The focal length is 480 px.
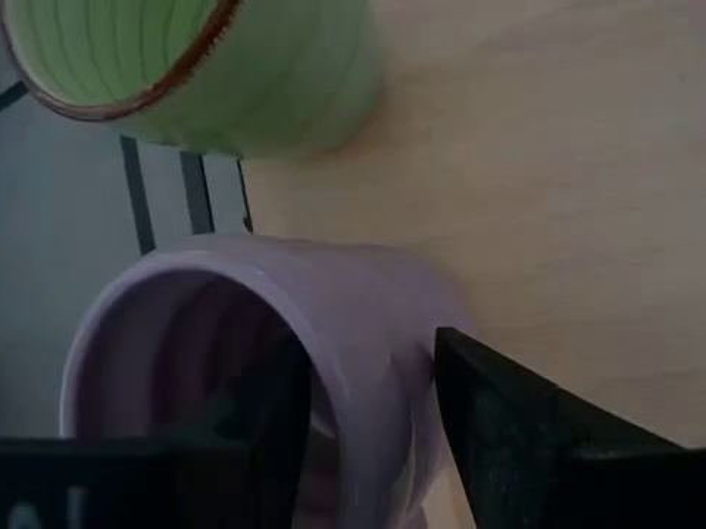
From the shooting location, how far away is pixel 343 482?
0.274 feet

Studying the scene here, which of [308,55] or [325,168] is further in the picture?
[325,168]

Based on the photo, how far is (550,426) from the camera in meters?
0.063

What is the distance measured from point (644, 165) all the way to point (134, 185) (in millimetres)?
1665

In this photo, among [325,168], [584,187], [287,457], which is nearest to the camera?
[287,457]

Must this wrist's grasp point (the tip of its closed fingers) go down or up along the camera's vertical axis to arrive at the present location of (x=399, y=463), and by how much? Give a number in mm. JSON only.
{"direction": "down", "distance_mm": 19}

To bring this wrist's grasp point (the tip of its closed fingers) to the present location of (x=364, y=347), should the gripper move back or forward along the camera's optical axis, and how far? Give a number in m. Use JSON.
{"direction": "back", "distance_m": 0.020}

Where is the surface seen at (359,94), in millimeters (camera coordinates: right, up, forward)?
(2, 58, 165)

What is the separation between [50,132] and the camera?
1.765 meters

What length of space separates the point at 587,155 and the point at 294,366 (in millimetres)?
119

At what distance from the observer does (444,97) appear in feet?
0.555

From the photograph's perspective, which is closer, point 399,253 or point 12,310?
point 399,253

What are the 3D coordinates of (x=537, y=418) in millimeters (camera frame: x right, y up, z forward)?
(25, -21, 66)

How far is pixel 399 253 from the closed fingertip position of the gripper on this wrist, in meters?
0.061

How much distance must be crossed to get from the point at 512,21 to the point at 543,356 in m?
0.111

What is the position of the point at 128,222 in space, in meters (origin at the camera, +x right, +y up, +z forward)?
(-0.765, 0.142, 1.596)

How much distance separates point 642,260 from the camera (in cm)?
14.5

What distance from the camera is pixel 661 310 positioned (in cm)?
14.2

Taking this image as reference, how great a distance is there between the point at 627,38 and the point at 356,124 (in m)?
0.089

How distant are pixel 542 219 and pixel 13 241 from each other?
7.301 ft

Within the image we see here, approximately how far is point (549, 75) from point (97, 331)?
0.151m

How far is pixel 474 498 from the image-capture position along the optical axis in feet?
0.280

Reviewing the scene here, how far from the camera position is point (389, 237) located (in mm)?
177

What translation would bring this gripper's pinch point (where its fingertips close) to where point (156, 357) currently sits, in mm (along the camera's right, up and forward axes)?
(-57, -4, 9)

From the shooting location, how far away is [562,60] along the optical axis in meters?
0.154

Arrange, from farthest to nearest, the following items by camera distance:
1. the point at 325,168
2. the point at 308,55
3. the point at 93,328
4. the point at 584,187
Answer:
the point at 325,168 > the point at 584,187 > the point at 308,55 > the point at 93,328

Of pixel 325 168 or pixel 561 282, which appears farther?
pixel 325 168
